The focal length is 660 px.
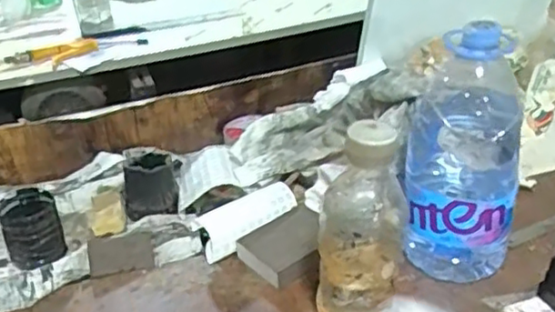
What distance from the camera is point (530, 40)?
88.7 cm

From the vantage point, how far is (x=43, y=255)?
2.343ft

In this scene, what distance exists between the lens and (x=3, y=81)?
1.150 metres

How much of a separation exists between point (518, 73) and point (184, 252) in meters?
0.487

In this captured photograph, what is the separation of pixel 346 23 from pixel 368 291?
832mm

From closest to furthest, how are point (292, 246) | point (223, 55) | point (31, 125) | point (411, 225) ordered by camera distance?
point (411, 225) → point (292, 246) → point (31, 125) → point (223, 55)

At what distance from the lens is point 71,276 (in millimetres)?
683

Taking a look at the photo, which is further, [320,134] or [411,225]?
[320,134]

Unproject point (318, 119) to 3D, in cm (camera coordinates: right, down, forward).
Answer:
(5.1, -4.5, 82.6)

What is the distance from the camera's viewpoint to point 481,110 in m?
0.600

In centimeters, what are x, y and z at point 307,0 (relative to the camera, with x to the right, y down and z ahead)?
(6.2, -32.2, 138.3)

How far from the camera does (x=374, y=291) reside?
0.565 m

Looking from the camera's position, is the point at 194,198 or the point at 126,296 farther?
the point at 194,198

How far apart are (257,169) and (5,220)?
28.9cm

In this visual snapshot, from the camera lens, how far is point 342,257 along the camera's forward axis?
0.541m

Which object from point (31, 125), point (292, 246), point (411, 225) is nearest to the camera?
point (411, 225)

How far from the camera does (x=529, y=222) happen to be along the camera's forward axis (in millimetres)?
740

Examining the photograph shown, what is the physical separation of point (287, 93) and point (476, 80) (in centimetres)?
35.8

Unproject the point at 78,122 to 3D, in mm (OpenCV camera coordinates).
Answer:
(-260, -44, 845)

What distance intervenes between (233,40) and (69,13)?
0.381 m

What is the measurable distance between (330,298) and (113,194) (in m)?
0.362

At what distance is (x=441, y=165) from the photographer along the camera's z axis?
64.7cm

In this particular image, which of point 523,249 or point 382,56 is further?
point 382,56
